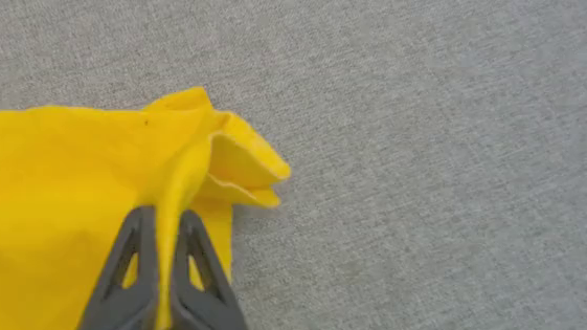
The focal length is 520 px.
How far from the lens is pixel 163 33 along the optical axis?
0.185 metres

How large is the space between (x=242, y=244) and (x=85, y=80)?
0.079 meters

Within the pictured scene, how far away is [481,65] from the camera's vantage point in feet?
0.663

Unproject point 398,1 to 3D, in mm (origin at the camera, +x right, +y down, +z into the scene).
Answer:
(37, -61, 210)

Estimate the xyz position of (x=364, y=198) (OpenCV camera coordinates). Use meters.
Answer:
(0.021, 0.011, 0.171)

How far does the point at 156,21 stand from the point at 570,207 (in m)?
0.147

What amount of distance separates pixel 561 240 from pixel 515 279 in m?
0.020

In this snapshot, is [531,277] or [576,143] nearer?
[531,277]

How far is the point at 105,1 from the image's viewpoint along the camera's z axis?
0.611 ft

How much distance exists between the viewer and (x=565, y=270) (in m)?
0.173

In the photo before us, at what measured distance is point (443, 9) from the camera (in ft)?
0.694

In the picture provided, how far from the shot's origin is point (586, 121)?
0.648 feet

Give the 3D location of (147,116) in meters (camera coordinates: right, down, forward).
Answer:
(-0.046, -0.015, 0.159)

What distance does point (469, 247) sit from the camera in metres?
0.171

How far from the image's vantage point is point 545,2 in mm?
220

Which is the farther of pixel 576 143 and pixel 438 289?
pixel 576 143

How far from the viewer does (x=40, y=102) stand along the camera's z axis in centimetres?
16.3

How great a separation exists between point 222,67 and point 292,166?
4.4 centimetres

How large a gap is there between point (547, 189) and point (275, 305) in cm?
9.3

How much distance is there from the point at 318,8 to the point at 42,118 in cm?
10.9
